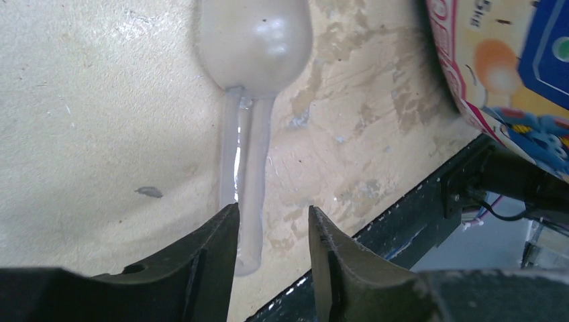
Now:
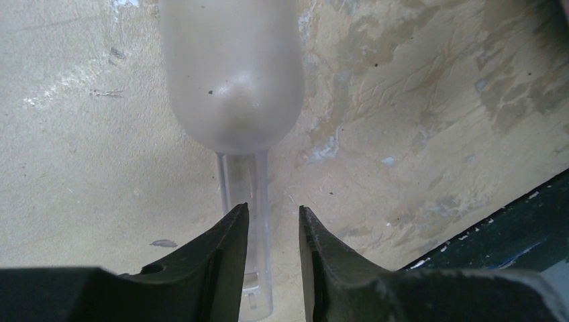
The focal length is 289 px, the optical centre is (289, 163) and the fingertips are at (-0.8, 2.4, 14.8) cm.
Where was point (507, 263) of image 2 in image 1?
[406, 245]
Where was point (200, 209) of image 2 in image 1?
[194, 157]
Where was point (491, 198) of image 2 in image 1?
[397, 186]
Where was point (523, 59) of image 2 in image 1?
[414, 82]
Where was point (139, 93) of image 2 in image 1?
[170, 27]
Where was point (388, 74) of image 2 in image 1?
[345, 69]
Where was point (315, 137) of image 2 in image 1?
[295, 106]
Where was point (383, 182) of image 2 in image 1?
[335, 158]
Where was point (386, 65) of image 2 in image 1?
[345, 62]
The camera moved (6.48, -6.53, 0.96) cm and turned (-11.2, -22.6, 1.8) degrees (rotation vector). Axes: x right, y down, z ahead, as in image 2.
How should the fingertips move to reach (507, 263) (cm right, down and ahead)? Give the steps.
Same point in image 1: (406, 245)
Lens distortion: small
Without the rotation = (406, 245) rotated by (11.2, 22.6, -1.8) degrees = (568, 194)
Parallax in y = 194 - 263 = -69 px
Pixels from centre = 194 - 163 = 31 px
Depth = (focal length * move down - pixels from centre * move ahead) / parallax = (289 * (-6.53) - 31 * 0.96) / (-69) = (-1887.17 - 29.76) / (-69) = -1916.93 / (-69) = 27.8 cm
Right of the camera: about 21.3 cm
Down from the camera: about 9.7 cm
Offset = (right, down, depth) - fingertips = (21.3, 9.7, 27.8) - (-0.8, 2.4, 14.8) = (22.1, 7.3, 13.0) cm
If I closed now, would that point be between the fingertips? no
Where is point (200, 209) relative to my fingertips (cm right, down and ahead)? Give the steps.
Same point in image 1: (194, 157)
Lens distortion: small
Without the rotation = (194, 157) rotated by (11.2, 22.6, -1.8) degrees = (310, 102)
Parallax in x = 310 - 200 = 110 px
Pixels from centre = 310 - 289 = 21 px
Depth = (focal length * move right - pixels from centre * move ahead) / parallax = (289 * 6.48 - 21 * 0.96) / 110 = (1872.72 - 20.16) / 110 = 1852.56 / 110 = 16.8 cm
Right of the camera = (x - centre x) * depth / focal length = (200 - 289) * 16.8 / 289 = -5.2 cm
Down from the camera = (y - centre y) * depth / focal length = (209 - 163) * 16.8 / 289 = 2.7 cm
Offset = (right, down, depth) - fingertips = (-5.2, 2.7, 16.8) - (-0.8, 2.4, 14.8) = (-4.4, 0.3, 2.0) cm
If I closed now, would that point be between the fingertips? maybe
